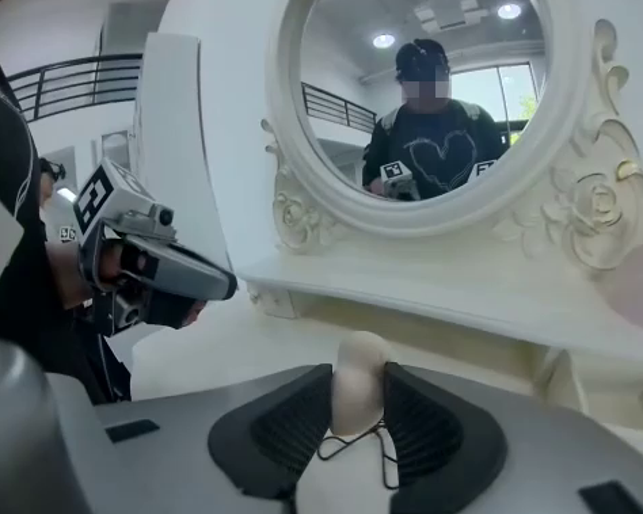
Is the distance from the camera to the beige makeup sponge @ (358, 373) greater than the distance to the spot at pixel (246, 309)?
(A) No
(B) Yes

(A) No

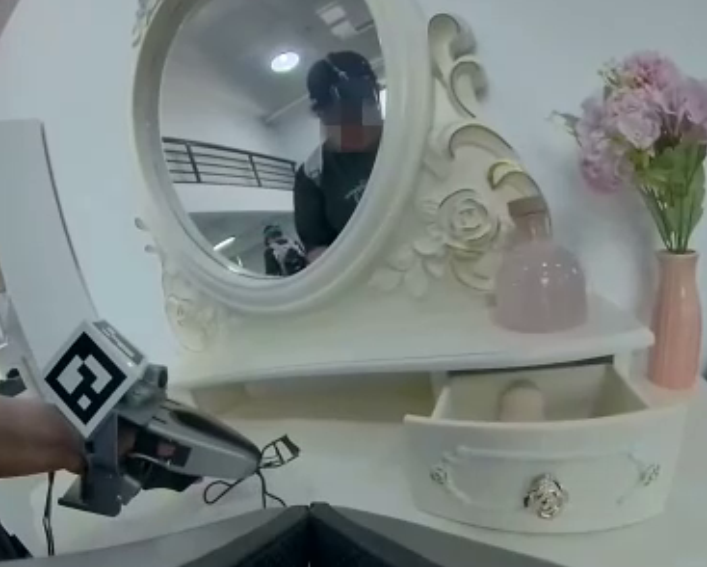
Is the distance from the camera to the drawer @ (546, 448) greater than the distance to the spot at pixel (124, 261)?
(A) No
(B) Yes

(A) No

